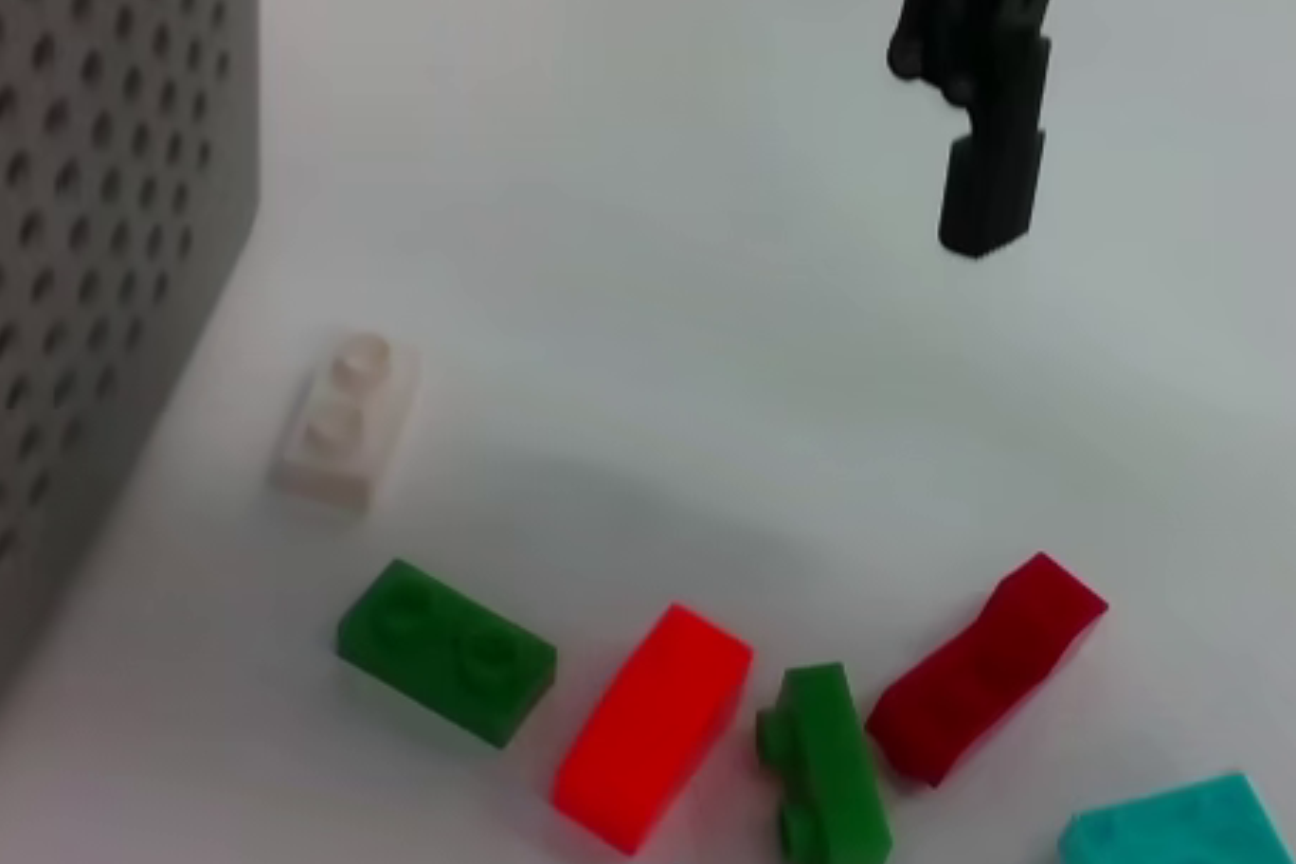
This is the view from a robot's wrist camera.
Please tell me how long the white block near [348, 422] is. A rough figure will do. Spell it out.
three centimetres
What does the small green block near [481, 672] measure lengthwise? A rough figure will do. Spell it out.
three centimetres
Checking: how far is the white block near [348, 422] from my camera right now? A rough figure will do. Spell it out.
twenty-nine centimetres
